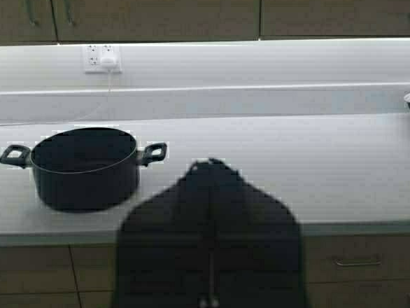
What is the distance between the white wall socket at pixel 98,56 and point 404,290, measured point to point? Tell me briefly.
About 92.3 cm, straight-line.

Could you tell me how far apart point 169,71 and point 173,66 really are? Tell me briefly.
About 1.8 cm apart.

Under 60 cm from the camera, the white wall socket at pixel 98,56? Yes or no?
no

Tell me the distance from the viewpoint to point 174,113. Tell me briefly.
Maybe 125.3 cm.

Is point 173,66 in excess of 77 cm from the lens? Yes or no?
yes

In this photo, does point 157,51 lie less than 200 cm from the point the shot was taken from? Yes or no?
yes

